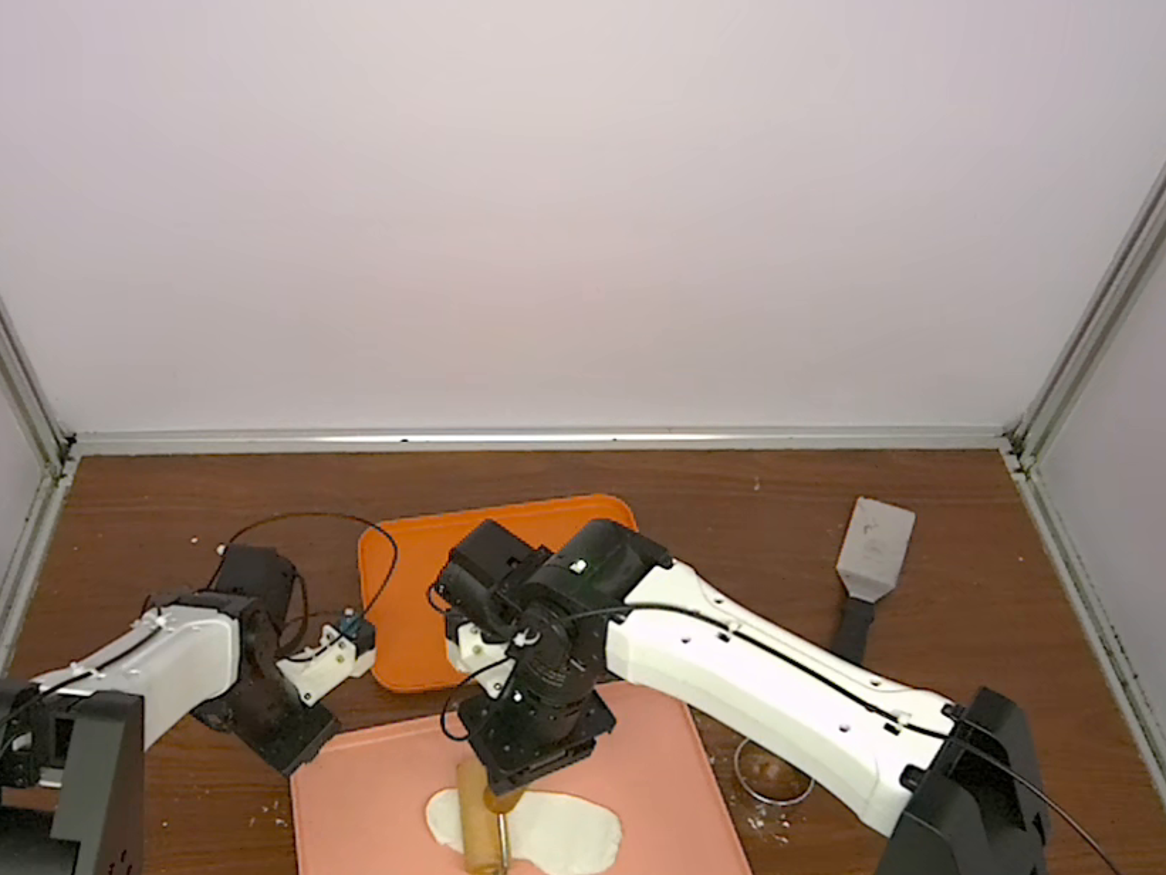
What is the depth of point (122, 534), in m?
1.17
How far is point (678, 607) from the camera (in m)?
0.58
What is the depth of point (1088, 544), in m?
1.18
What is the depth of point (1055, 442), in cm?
123.7
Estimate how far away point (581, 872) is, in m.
0.89
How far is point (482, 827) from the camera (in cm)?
87.9
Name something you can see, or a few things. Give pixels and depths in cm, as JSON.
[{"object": "black handled metal spatula", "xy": [869, 563], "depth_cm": 112.4}]
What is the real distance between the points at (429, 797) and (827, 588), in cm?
48.6
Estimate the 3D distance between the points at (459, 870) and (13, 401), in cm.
74.7
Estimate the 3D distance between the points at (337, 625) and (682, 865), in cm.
36.5
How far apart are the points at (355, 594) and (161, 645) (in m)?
0.45
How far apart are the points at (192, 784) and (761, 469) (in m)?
0.72
